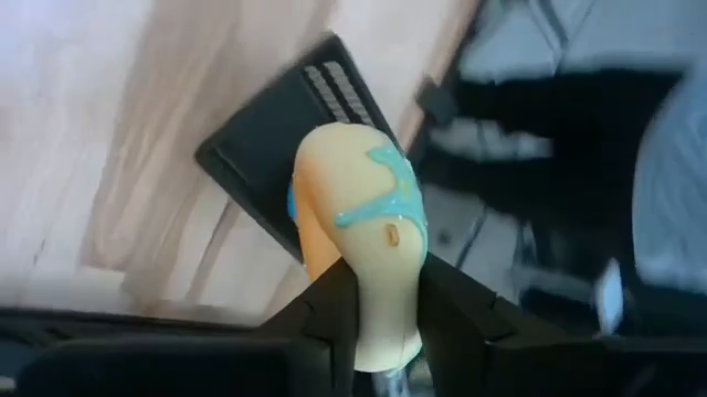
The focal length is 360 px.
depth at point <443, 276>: 9 cm
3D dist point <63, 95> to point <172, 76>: 6 cm
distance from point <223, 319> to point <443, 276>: 26 cm
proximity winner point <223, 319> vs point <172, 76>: Point <172, 76>
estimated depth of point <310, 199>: 10 cm
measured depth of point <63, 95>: 19 cm
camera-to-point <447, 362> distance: 7 cm
